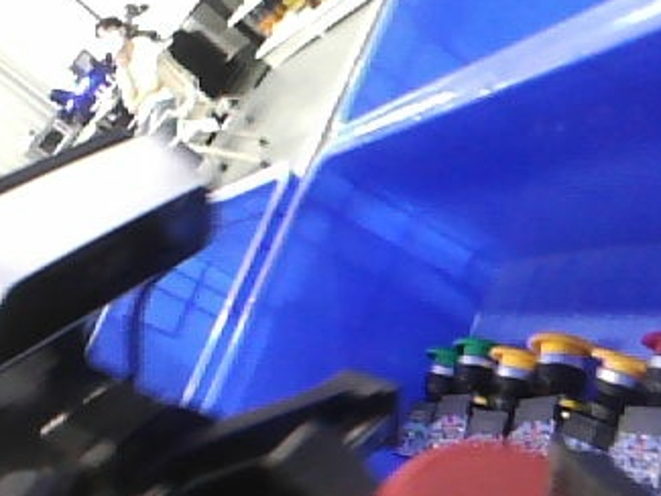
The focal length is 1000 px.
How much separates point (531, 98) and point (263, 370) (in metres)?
0.262

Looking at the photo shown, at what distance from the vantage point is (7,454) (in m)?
0.213

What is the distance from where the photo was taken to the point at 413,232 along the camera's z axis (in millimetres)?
695

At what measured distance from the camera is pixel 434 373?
658mm

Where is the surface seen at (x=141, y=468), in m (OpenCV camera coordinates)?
(-0.040, 0.047, 0.209)

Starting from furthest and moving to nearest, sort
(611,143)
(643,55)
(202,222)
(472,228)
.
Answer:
(472,228) → (611,143) → (643,55) → (202,222)

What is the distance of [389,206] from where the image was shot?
0.683 metres

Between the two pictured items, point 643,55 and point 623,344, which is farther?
point 623,344

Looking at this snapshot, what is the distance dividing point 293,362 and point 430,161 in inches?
6.39

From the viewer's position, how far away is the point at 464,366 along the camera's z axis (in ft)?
2.062

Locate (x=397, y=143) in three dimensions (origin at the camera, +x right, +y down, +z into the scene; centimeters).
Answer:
(3.9, -6.1, 59.1)

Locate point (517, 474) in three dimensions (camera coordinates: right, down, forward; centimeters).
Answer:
(3.0, 3.6, 16.2)

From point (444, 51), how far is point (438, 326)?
194 mm

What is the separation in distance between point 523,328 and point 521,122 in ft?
0.599

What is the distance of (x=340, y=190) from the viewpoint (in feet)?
2.216

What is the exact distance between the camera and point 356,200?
679mm

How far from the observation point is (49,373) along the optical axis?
0.768ft

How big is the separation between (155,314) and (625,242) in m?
0.576

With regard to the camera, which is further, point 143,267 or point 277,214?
point 277,214

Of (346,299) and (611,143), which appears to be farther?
(346,299)

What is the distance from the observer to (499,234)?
663 mm

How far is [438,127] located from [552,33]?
94mm

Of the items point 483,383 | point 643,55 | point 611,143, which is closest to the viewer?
point 643,55
